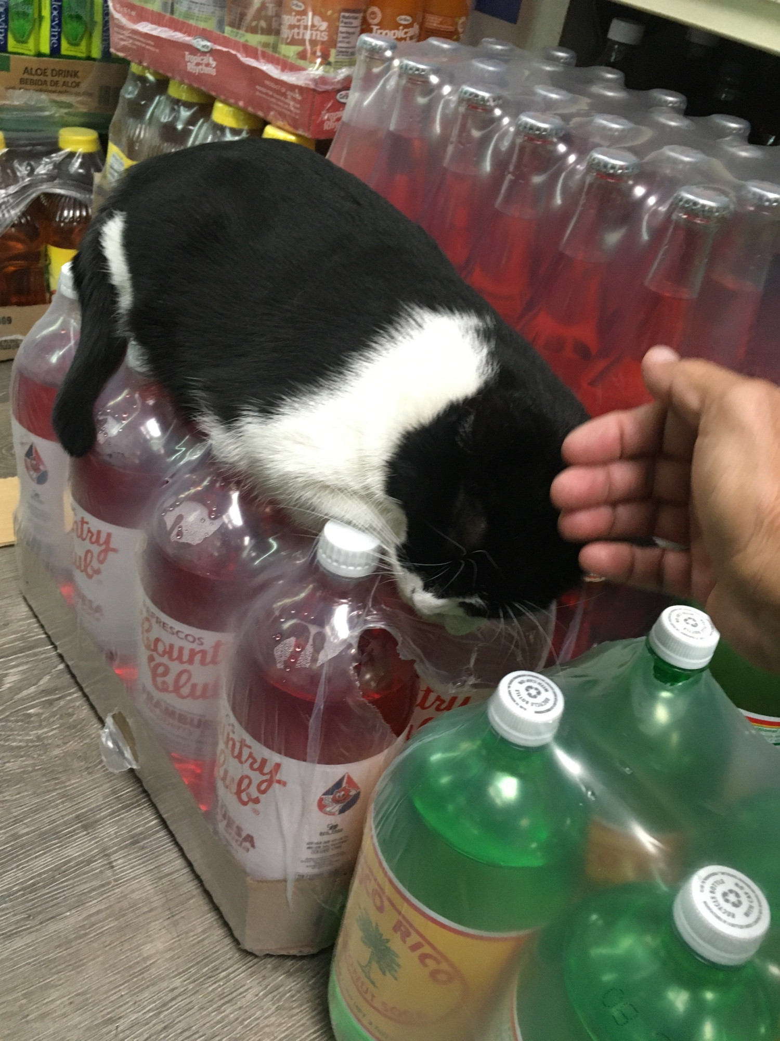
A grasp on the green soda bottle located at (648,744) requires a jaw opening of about 9.1 centimeters.
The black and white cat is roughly 19.2 centimeters across.
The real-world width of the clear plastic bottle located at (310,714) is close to 10.7 centimeters.
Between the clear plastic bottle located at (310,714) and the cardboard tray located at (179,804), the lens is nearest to the clear plastic bottle.
